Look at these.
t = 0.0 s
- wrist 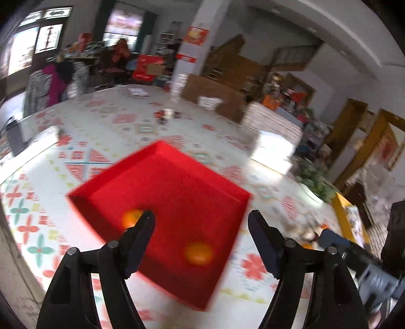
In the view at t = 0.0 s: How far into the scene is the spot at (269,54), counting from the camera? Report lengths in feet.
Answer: 10.9ft
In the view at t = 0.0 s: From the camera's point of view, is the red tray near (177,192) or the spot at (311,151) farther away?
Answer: the spot at (311,151)
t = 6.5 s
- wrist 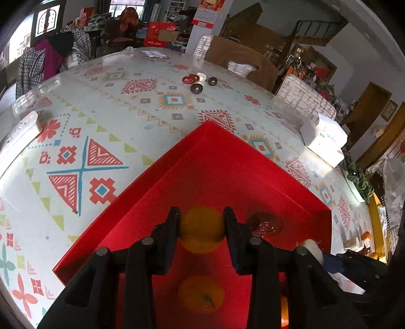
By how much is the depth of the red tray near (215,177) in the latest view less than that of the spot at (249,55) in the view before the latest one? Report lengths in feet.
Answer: 11.0ft
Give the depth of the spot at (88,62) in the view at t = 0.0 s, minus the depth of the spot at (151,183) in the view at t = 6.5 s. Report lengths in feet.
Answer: 6.2ft
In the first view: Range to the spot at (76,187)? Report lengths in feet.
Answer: 0.7ft
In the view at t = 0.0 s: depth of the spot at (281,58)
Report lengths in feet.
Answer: 10.6ft
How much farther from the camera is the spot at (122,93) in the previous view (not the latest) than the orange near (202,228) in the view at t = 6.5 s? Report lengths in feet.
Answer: 1.6ft
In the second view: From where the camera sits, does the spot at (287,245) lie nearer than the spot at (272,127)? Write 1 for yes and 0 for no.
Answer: 1
